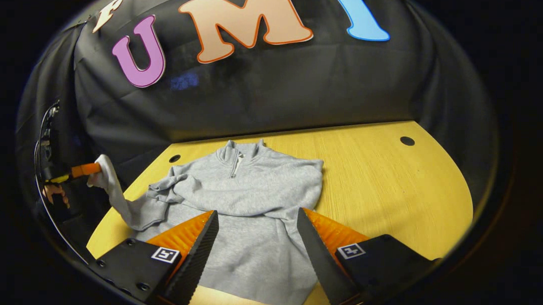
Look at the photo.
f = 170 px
What is the range offset of point (159, 128) behind the sweatshirt at (256, 197), in mm? A rough figure will do. Leave out the unit.
300
The wooden table at (386, 182) vs point (348, 92): is the first one nearer the camera? Yes or no?
Yes
How far does point (137, 207) lie from the point of view of this shot, in mm? A rough figure will do. Leave out the unit.
344
What's nearer the camera in this picture, point (225, 180) or point (280, 219)?
point (280, 219)
